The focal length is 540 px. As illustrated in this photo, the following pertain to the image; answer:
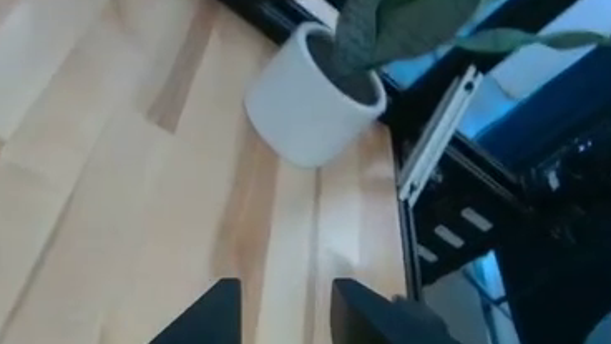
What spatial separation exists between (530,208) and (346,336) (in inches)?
26.56

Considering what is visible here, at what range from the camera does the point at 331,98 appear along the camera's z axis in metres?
0.41

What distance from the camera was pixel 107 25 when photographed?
395 mm

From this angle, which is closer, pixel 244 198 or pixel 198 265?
pixel 198 265

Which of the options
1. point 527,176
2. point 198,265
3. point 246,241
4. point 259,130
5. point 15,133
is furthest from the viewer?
point 527,176

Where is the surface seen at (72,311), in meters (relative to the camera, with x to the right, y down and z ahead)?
(-0.114, 0.068, 0.246)

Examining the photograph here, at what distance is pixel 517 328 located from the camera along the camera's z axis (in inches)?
91.34

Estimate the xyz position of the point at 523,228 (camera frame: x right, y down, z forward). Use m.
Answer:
(0.270, 0.072, 0.705)

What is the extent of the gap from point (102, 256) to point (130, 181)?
0.06 meters

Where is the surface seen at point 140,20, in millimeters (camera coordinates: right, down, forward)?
(-132, -120, 425)

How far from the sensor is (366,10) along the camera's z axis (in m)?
0.40

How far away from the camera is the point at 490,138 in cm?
290.9

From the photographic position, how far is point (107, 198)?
0.30 metres

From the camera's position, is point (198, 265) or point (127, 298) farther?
point (198, 265)

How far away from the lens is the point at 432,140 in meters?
0.56

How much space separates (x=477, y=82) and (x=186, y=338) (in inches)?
21.62

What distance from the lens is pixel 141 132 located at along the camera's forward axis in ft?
1.16

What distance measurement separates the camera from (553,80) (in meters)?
2.78

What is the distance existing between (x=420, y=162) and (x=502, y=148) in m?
2.41

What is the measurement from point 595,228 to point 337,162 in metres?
0.38

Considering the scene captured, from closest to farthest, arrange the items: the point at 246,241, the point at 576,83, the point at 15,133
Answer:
the point at 15,133 < the point at 246,241 < the point at 576,83

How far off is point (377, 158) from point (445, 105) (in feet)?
0.29

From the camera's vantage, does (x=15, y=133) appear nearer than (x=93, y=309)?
No
